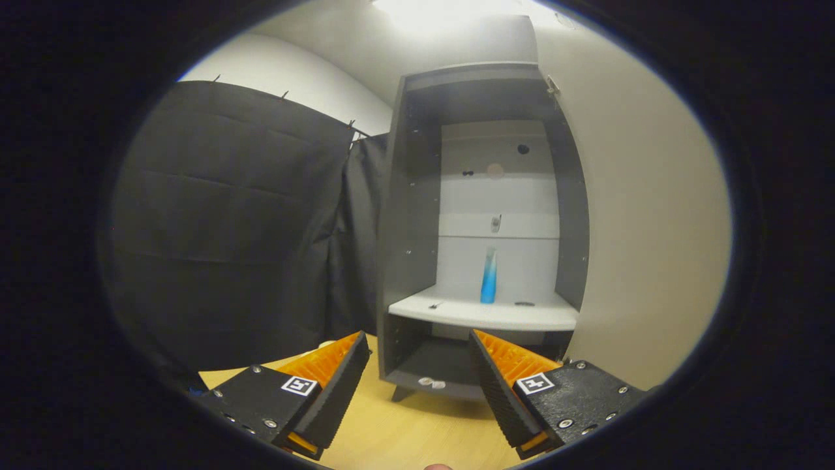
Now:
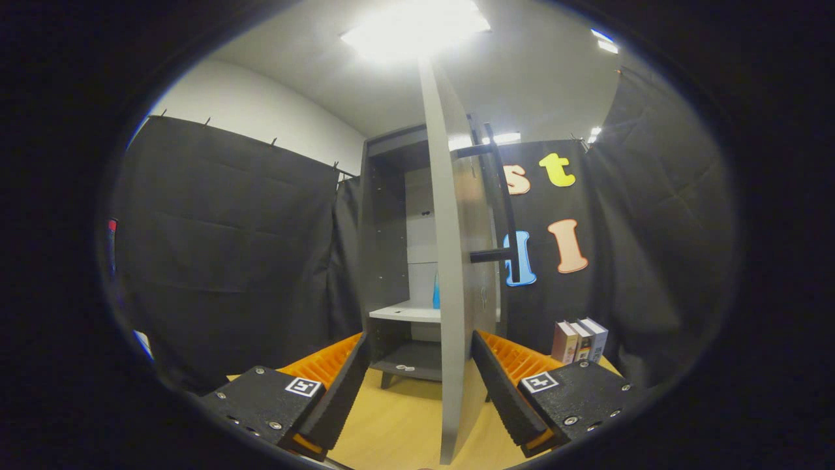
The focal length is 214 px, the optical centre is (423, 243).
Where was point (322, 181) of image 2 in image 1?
[335, 138]
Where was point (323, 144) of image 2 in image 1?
[340, 103]
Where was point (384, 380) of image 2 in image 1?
[398, 393]
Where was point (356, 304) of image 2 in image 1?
[362, 283]
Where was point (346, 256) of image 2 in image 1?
[354, 224]
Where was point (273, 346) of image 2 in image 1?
[259, 328]
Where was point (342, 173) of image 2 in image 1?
[357, 133]
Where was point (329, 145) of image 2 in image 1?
[346, 104]
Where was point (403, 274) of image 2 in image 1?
[433, 249]
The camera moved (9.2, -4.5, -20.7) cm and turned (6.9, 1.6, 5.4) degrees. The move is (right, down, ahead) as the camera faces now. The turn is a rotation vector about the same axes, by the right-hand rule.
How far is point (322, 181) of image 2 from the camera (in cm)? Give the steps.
In image 1: (335, 138)
Lens distortion: too large to triangulate
Depth by eye ≈ 146.2 cm
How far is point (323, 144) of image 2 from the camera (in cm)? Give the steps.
In image 1: (340, 103)
Lens distortion: too large to triangulate
Depth by eye ≈ 184.7 cm
